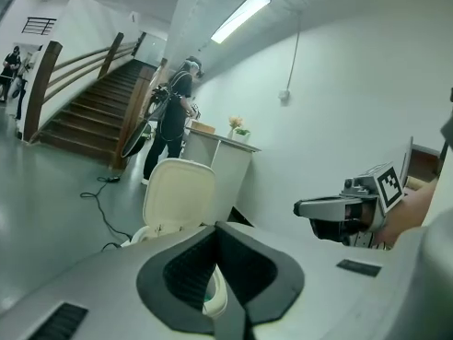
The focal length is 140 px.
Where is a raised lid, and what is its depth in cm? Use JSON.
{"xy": [177, 193], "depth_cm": 40.1}
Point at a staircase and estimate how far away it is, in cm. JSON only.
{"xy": [92, 107], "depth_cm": 213.4}
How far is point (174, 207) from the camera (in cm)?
40.8
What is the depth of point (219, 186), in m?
1.159
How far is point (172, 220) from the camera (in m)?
0.415
